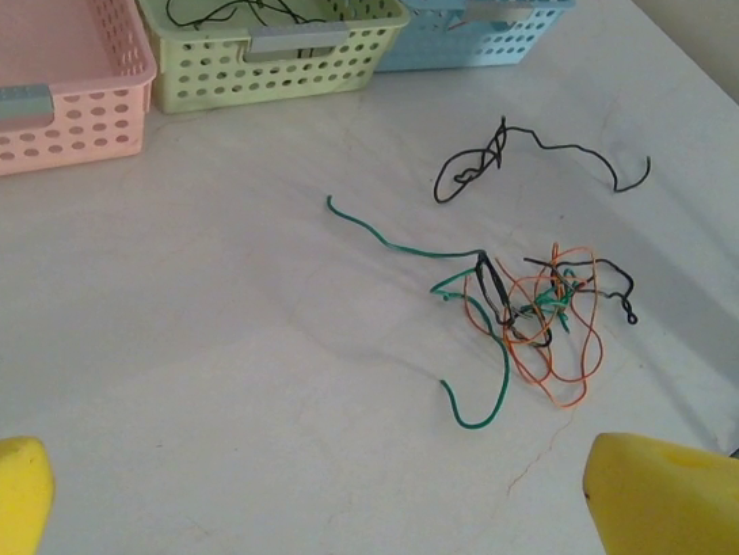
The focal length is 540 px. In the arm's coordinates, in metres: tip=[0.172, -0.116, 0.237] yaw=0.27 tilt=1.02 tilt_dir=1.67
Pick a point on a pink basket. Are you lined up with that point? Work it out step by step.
Pink basket: at (14, 61)
Spot straight below the gripper: (205, 547)
Error right in the picture ~ -0.176 m
Error up in the picture ~ 0.325 m
Picture right, in the arm's axes = (cos(yaw), sin(yaw)) = (cos(0.27), sin(0.27)) = (0.964, 0.267)
Picture up, in the arm's axes = (-sin(yaw), cos(yaw)) = (-0.267, 0.964)
Move = error right * picture right + error up * picture up = -0.176 * (0.964, 0.267) + 0.325 * (-0.267, 0.964) = (-0.256, 0.266) m
Target = tip + move = (0.172, -0.116) + (-0.256, 0.266) = (-0.084, 0.150) m
Length of the move = sqrt((-0.256)**2 + 0.266**2) = 0.369 m
Lined up (within 0.02 m)? 0.369 >= 0.02, so no
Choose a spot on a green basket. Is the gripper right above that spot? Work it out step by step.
Green basket: at (233, 61)
Spot straight below the gripper: (205, 547)
Error right in the picture ~ -0.013 m (measured in the arm's xy plane; from this camera angle, the point appears right of the landing spot)
Error up in the picture ~ 0.310 m
Picture right, in the arm's axes = (cos(yaw), sin(yaw)) = (cos(0.27), sin(0.27)) = (0.964, 0.267)
Picture up, in the arm's axes = (-sin(yaw), cos(yaw)) = (-0.267, 0.964)
Move = error right * picture right + error up * picture up = -0.013 * (0.964, 0.267) + 0.310 * (-0.267, 0.964) = (-0.095, 0.295) m
Target = tip + move = (0.172, -0.116) + (-0.095, 0.295) = (0.077, 0.179) m
Length of the move = sqrt((-0.095)**2 + 0.295**2) = 0.310 m
Lined up (within 0.02 m)? 0.310 >= 0.02, so no
